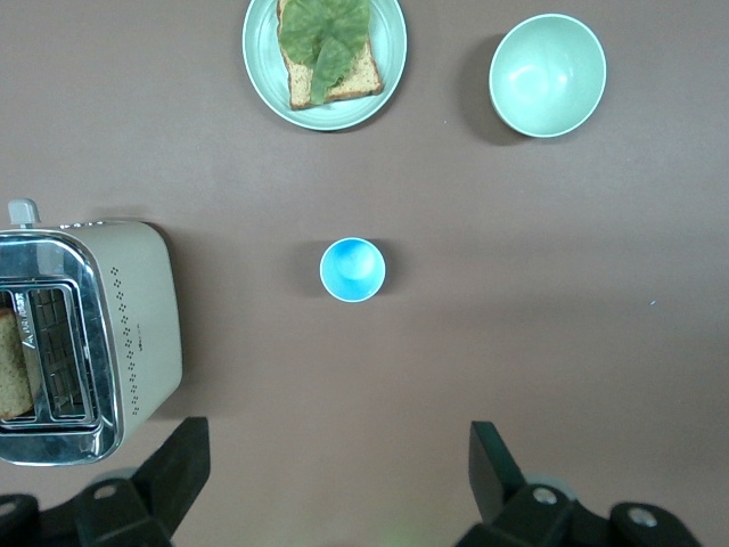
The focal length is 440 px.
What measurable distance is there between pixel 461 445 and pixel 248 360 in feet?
1.109

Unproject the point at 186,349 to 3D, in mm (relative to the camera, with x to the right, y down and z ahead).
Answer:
(-261, 102, 632)

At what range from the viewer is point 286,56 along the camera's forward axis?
538 mm

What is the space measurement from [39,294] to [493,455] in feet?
1.638

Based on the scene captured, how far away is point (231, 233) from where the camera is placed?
1.971 ft

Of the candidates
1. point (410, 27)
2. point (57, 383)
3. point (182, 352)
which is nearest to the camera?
point (57, 383)

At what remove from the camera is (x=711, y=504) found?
2.197 feet

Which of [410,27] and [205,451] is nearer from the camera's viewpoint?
[205,451]

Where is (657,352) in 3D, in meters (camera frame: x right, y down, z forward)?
(0.414, 0.106, 0.625)

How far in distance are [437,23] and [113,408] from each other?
23.09 inches

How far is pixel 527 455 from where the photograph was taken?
2.158ft

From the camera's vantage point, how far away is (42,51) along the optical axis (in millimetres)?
560

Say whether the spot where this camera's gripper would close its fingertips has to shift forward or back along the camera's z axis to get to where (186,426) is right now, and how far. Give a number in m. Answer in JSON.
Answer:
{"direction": "back", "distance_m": 0.023}

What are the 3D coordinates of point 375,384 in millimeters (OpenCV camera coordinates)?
(10, 154, 639)

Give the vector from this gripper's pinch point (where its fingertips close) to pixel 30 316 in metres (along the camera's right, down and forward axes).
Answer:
(-0.336, -0.023, 0.284)

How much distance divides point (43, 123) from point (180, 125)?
0.181m

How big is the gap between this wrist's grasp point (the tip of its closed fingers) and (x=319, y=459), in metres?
0.545

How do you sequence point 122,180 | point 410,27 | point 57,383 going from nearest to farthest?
point 57,383 < point 410,27 < point 122,180

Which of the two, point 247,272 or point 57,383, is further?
point 247,272

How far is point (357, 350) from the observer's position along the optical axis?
630 mm

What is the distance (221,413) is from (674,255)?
0.679 m

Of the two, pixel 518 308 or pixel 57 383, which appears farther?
pixel 518 308

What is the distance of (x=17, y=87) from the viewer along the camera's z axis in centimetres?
56.8

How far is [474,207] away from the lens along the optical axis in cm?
59.1

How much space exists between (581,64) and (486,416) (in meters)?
0.484

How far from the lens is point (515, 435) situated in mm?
652

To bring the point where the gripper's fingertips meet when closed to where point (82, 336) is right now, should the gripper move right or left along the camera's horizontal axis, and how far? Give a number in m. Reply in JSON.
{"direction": "left", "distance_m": 0.281}
